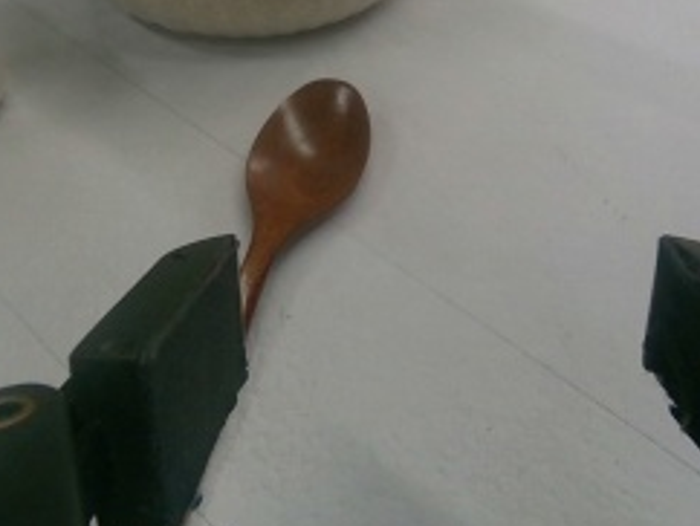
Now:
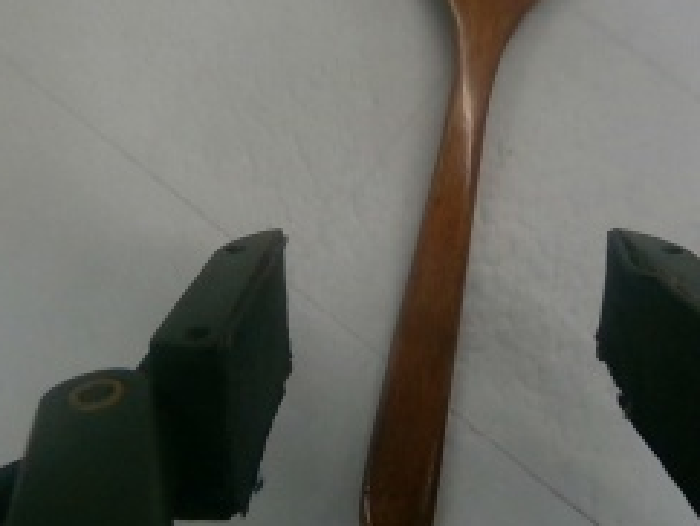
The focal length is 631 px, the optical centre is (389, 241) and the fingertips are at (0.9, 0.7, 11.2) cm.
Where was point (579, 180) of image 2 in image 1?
[339, 338]
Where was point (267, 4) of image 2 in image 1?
[140, 218]
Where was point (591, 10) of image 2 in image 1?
[360, 234]
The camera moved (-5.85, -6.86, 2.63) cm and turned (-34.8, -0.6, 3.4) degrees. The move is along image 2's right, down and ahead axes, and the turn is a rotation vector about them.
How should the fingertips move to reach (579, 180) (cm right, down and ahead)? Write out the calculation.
In image 1: (339, 338)
Lens distortion: small
Corrected for the turn = (339, 338) rotated by (34.8, 0.6, -3.4) degrees = (335, -64)
Shift in x = 335 − 579 = -244 px
Pixels from centre = 335 − 389 = -54 px
Depth = (focal length × move right − pixels from centre × move ahead) ÷ shift = (631 × (-5.85) − (-54) × 2.63) ÷ (-244) = (-3691.35 − (-142.02)) ÷ (-244) = -3549.33 ÷ (-244) = 14.5 cm
Right of the camera = (x − centre x) × depth ÷ focal length = (579 − 389) × 14.5 ÷ 631 = 4.4 cm
Down from the camera = (y − centre y) × depth ÷ focal length = (180 − 241) × 14.5 ÷ 631 = -1.4 cm
Offset = (right, down, depth) − fingertips = (4.4, -1.4, 14.5) − (0.9, 0.7, 11.2) = (3.5, -2.1, 3.3) cm
If I closed now, would that point be between the fingertips? no
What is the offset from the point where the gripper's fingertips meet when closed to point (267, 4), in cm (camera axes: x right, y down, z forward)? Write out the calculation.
In image 1: (140, 218)
Lens distortion: small
Corrected for the turn = (140, 218) rotated by (34.8, 0.6, -3.4) degrees = (75, -210)
Shift in y = -210 − 4 = -214 px
Pixels from centre = -210 − 241 = -451 px
Depth = (focal length × move down − pixels from centre × move ahead) ÷ shift = (631 × (-6.86) − (-451) × 2.63) ÷ (-214) = (-4328.66 − (-1186.13)) ÷ (-214) = -3142.53 ÷ (-214) = 14.7 cm
Right of the camera = (x − centre x) × depth ÷ focal length = (267 − 389) × 14.7 ÷ 631 = -2.8 cm
Down from the camera = (y − centre y) × depth ÷ focal length = (4 − 241) × 14.7 ÷ 631 = -5.5 cm
Offset = (right, down, depth) − fingertips = (-2.8, -5.5, 14.7) − (0.9, 0.7, 11.2) = (-3.7, -6.2, 3.5) cm
If I closed now, would that point be between the fingertips? no
